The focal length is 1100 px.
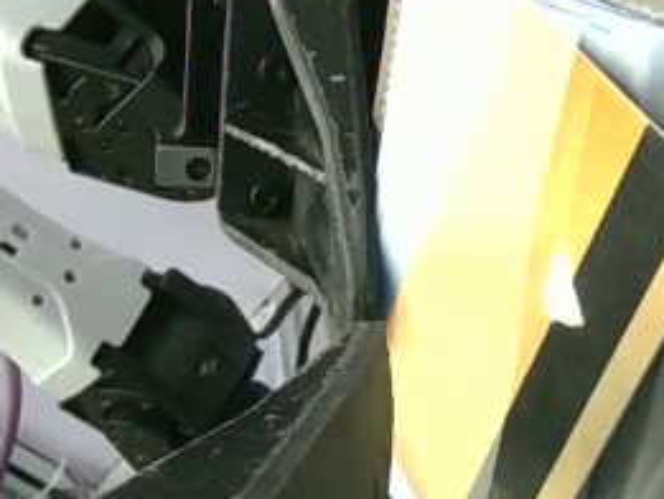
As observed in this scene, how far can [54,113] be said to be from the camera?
0.396m

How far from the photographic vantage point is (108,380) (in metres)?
0.544

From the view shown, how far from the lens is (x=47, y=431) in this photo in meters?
0.899

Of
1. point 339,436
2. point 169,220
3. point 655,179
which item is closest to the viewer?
point 339,436

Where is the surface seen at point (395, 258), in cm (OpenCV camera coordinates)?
(1.2, 0.2, 19.7)

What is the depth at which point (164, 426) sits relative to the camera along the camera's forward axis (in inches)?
22.04

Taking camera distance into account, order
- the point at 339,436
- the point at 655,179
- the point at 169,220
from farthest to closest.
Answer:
the point at 169,220
the point at 655,179
the point at 339,436

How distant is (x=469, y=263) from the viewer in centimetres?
17.4

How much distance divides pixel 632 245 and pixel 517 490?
0.152 feet

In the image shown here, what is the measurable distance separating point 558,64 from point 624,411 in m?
0.049

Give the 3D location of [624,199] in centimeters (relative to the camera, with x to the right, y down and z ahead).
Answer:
(3.9, -0.7, 14.1)

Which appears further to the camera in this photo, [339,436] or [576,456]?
[576,456]

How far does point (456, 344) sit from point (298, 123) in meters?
0.093

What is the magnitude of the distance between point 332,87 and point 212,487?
136 mm

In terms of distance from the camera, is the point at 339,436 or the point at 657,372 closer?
the point at 339,436

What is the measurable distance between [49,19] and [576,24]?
27.3cm

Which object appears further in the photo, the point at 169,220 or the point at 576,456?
the point at 169,220

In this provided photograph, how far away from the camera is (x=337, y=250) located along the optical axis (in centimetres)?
21.4

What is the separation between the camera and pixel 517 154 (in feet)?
0.528

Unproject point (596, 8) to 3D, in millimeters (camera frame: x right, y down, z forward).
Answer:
(36, -33, 147)

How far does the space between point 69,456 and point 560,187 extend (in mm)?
805

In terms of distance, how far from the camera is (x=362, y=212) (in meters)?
0.204

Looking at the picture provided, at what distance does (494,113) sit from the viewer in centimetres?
16.5
